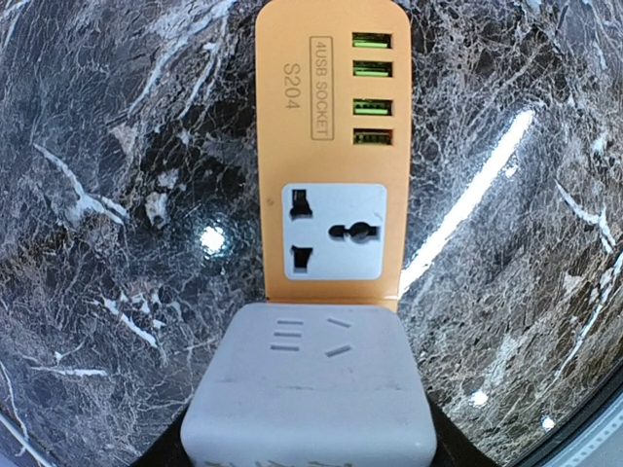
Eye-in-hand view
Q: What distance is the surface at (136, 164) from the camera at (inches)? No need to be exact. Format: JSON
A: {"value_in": 5}
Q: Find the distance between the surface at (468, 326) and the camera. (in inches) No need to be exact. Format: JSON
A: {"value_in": 6}
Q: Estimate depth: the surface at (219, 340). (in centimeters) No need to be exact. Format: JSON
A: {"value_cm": 16}
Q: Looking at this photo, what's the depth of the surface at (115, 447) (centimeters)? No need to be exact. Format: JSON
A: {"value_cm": 21}
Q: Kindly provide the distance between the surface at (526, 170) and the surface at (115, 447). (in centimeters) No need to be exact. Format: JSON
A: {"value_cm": 34}
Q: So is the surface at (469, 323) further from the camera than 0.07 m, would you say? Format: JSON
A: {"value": true}
